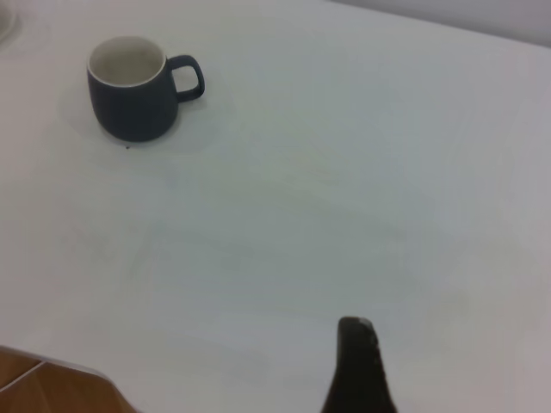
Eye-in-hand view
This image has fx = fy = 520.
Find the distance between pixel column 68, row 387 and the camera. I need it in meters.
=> Maybe 0.554 meters.
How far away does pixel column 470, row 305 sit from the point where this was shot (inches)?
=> 20.2 inches.
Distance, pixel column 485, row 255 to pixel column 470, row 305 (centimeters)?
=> Close to 6.2 centimeters.
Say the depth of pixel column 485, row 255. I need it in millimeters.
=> 544 millimeters or so.
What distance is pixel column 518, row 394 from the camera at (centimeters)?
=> Maybe 47.0 centimeters.
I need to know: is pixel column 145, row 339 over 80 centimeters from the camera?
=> No.
